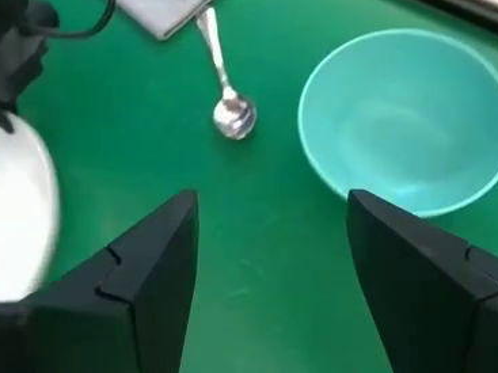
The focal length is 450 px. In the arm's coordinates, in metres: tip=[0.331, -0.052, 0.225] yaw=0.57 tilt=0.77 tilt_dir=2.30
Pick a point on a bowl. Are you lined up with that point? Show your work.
Bowl: at (409, 118)
Where the gripper would land if it went straight down: (306, 284)
Error right in the picture ~ 0.091 m
Error up in the picture ~ 0.128 m
Picture right, in the arm's axes = (cos(yaw), sin(yaw)) = (cos(0.57), sin(0.57)) = (0.842, 0.540)
Picture up, in the arm's axes = (-sin(yaw), cos(yaw)) = (-0.540, 0.842)
Move = error right * picture right + error up * picture up = 0.091 * (0.842, 0.540) + 0.128 * (-0.540, 0.842) = (0.008, 0.157) m
Target = tip + move = (0.331, -0.052) + (0.008, 0.157) = (0.339, 0.105) m
Distance to move = sqrt(0.008**2 + 0.157**2) = 0.157 m
Lined up (within 0.02 m)? 0.157 >= 0.02, so no
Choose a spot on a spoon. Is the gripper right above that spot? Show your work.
Spoon: at (234, 109)
Where the gripper would land if it went straight down: (306, 284)
Error right in the picture ~ -0.057 m
Error up in the picture ~ 0.152 m
Picture right, in the arm's axes = (cos(yaw), sin(yaw)) = (cos(0.57), sin(0.57)) = (0.842, 0.540)
Picture up, in the arm's axes = (-sin(yaw), cos(yaw)) = (-0.540, 0.842)
Move = error right * picture right + error up * picture up = -0.057 * (0.842, 0.540) + 0.152 * (-0.540, 0.842) = (-0.130, 0.097) m
Target = tip + move = (0.331, -0.052) + (-0.130, 0.097) = (0.201, 0.045) m
Distance to move = sqrt((-0.130)**2 + 0.097**2) = 0.162 m
Lined up (within 0.02 m)? 0.162 >= 0.02, so no
